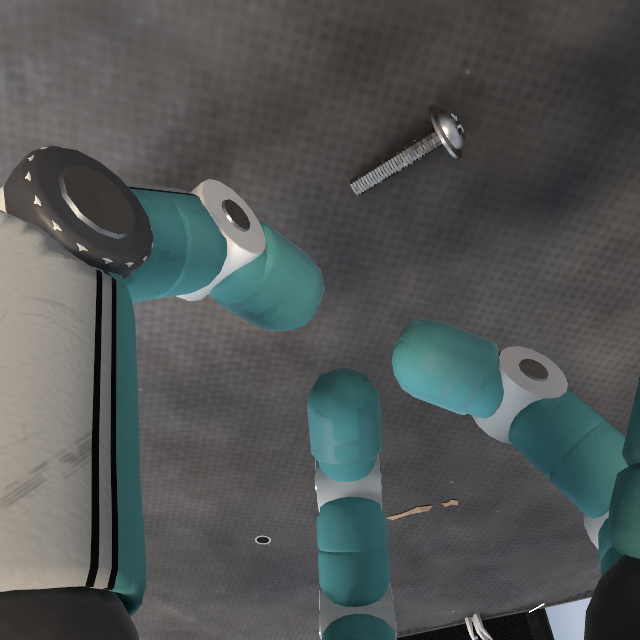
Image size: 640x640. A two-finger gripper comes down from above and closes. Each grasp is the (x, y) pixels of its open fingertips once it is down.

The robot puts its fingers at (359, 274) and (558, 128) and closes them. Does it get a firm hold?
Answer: No

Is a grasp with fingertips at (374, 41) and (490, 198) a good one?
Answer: Yes

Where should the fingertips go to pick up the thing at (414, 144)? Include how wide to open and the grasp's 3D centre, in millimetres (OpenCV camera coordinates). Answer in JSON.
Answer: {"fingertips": [[312, 232], [512, 63]], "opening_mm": 75, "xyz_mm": [25, -49, 172]}

